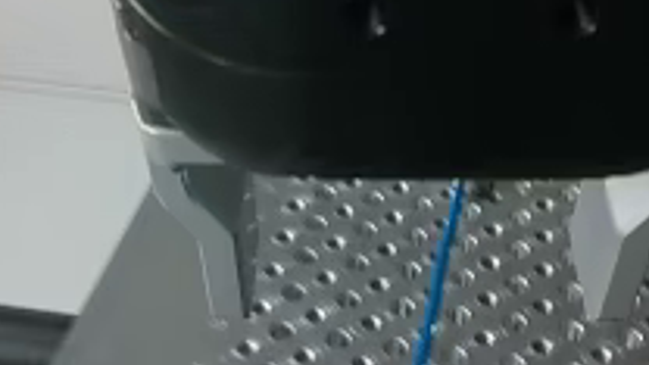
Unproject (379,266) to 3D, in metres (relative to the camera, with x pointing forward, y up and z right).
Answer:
(0.357, -0.032, 0.021)

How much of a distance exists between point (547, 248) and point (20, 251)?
1.153 meters

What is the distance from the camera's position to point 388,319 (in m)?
0.335

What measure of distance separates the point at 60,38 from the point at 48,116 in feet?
0.446

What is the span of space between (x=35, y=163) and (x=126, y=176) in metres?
0.152

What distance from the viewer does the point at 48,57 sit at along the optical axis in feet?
5.528

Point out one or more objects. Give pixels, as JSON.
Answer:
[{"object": "blue cable", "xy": [429, 322]}]

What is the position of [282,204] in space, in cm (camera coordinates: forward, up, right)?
(38.7, -0.9, -1.7)

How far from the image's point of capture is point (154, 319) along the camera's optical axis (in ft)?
1.095

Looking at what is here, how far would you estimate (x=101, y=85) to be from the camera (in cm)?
169.9

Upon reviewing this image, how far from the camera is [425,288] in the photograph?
349 mm

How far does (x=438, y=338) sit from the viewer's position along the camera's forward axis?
0.328 meters

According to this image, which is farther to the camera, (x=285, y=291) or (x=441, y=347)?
(x=285, y=291)

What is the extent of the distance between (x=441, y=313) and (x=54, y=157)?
1332 millimetres

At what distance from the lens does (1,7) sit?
64.44 inches

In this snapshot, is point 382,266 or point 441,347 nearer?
point 441,347

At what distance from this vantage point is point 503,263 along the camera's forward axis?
0.359m
